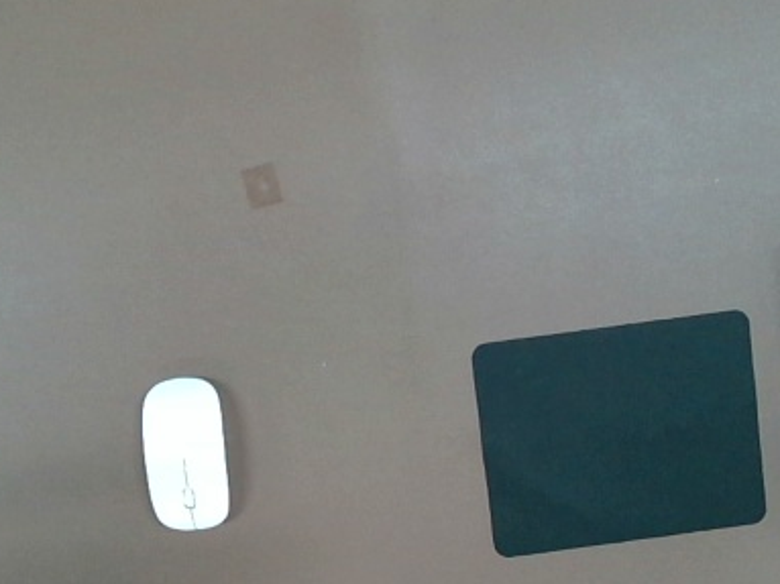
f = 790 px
Measure the white mouse for me, longest side. -> ~4.4 inches
Hey, how wide's the white mouse? -> ~2.4 inches
What's the camera's distance to the white mouse? -> ~22.7 inches
